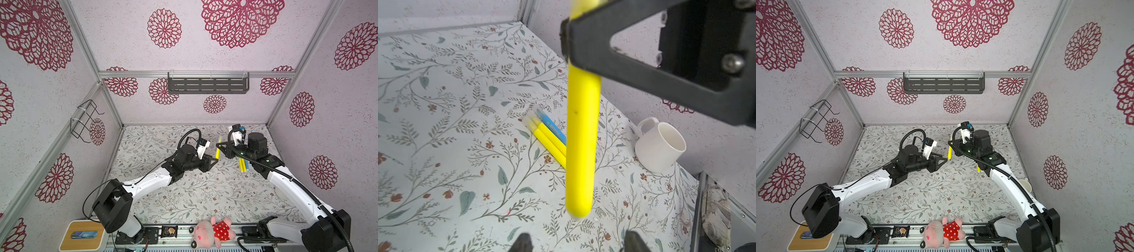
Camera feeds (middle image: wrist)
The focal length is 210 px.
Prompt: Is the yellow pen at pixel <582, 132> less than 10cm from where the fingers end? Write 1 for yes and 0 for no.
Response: 1

